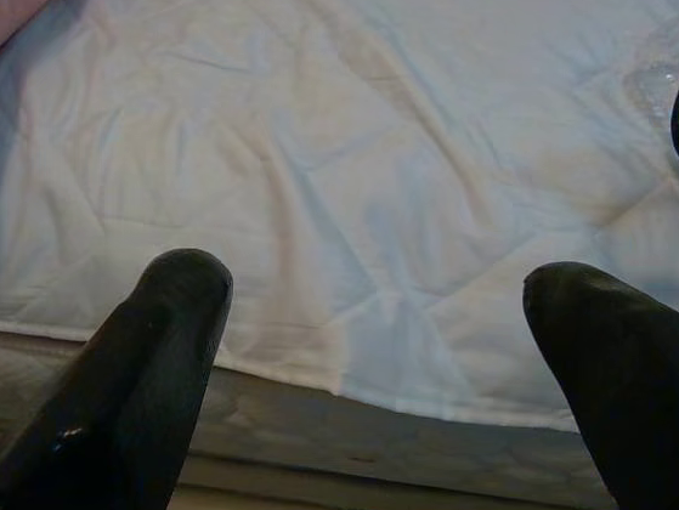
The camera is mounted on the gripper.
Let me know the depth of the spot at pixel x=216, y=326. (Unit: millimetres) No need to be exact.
Approx. 96 mm.
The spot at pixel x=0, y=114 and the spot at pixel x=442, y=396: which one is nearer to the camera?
The spot at pixel x=442, y=396.
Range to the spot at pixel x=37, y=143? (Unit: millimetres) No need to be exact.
Approx. 338 mm.
